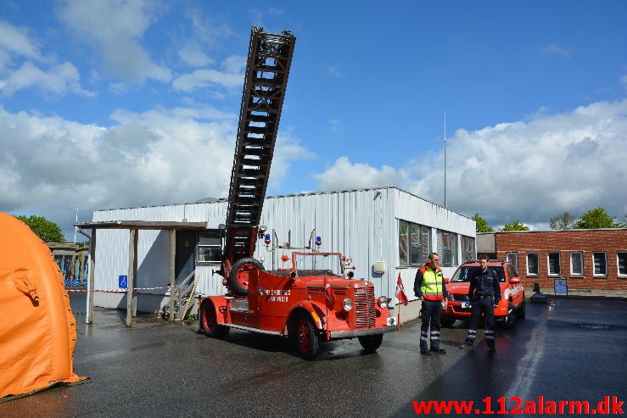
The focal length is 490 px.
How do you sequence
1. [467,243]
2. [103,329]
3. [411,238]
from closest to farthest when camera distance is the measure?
[103,329] → [411,238] → [467,243]

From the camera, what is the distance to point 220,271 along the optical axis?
13172 mm

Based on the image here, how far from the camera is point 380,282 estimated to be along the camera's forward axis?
1457cm

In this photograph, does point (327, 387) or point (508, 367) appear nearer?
point (327, 387)

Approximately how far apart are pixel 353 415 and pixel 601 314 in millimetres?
15572

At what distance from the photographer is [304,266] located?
1455 centimetres

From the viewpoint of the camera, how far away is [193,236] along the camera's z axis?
18.0 meters

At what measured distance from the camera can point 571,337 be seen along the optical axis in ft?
39.3

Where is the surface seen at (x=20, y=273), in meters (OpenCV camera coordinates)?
(-4.13, 0.91, 6.99)

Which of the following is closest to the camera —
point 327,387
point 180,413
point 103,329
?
point 180,413

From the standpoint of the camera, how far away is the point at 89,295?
1509 centimetres

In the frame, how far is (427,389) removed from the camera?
6945 mm

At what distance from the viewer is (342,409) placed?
605 centimetres

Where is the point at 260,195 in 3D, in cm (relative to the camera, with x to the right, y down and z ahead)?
(-127, -32, 1175)

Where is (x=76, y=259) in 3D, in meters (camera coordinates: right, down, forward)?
(-17.70, 3.74, 37.00)

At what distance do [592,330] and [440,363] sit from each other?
6937mm

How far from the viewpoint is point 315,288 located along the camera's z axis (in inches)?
385

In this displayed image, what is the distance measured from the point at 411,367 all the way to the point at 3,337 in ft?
20.2

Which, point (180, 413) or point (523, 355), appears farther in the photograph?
point (523, 355)

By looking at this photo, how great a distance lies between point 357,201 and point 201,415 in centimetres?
1009

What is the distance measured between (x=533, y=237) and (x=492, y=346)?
2586cm

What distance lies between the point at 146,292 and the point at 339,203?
27.5 feet

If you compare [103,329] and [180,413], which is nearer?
[180,413]
